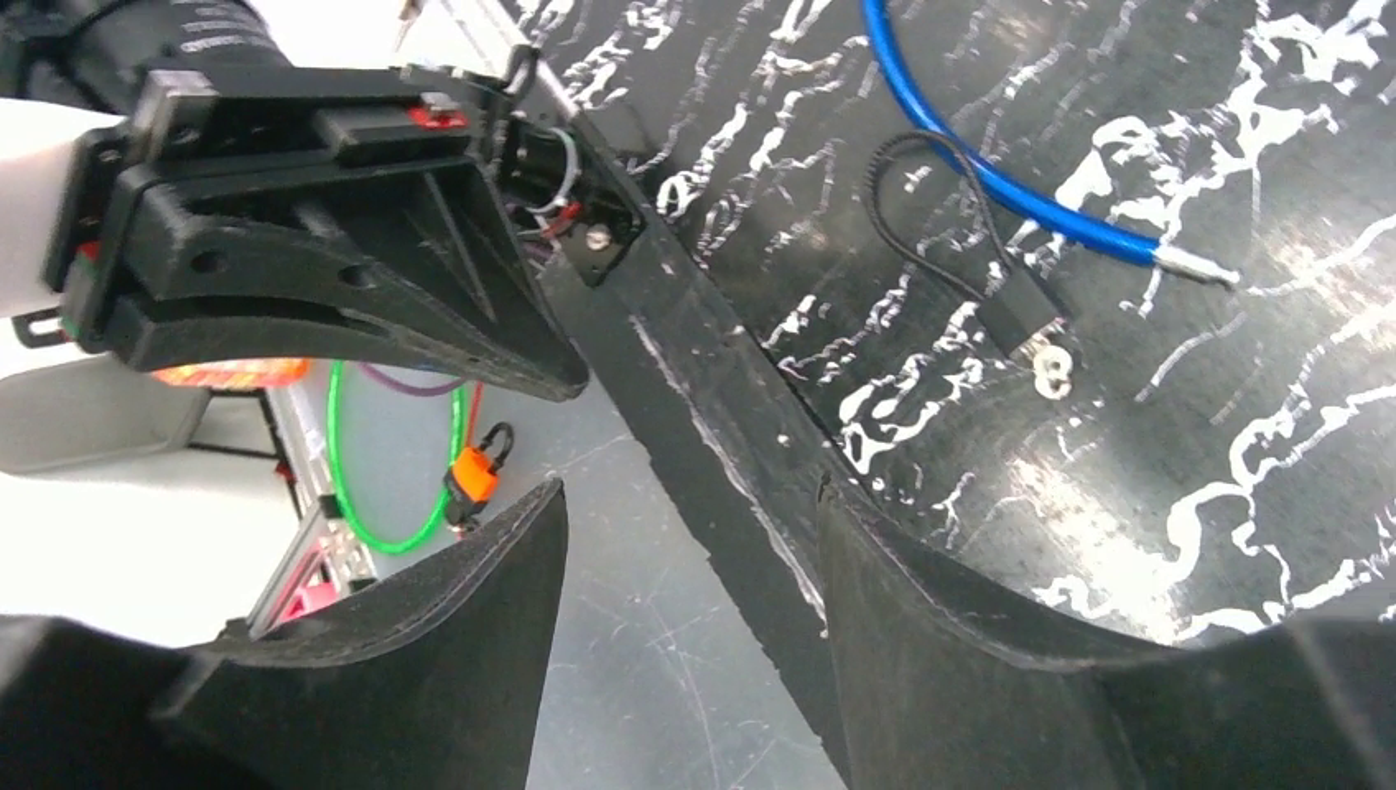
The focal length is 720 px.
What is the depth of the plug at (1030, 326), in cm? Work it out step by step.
Actual size: about 5.3 cm
Opposite edges: (997, 288), (1070, 373)
Size in pixels = sqrt((1070 - 997)^2 + (373 - 288)^2) = 112 px
Depth = focal length * actual size / size in pixels = 720 * 5.3 / 112 = 34.1 cm
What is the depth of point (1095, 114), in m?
0.34
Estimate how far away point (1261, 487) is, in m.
0.29
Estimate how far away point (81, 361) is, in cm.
221.4
